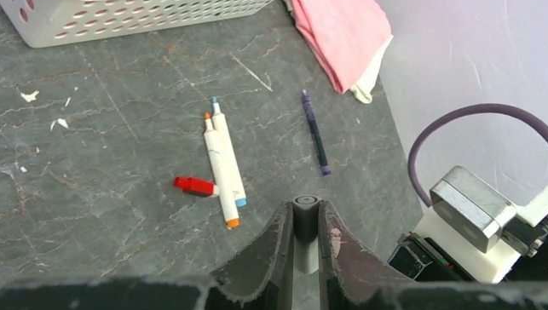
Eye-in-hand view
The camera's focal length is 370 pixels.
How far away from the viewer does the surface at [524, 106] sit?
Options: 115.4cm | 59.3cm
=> 59.3cm
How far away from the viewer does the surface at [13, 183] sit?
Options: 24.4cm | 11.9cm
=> 24.4cm
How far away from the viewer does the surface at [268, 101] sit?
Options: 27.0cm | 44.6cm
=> 44.6cm
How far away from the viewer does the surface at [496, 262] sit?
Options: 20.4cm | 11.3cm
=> 20.4cm
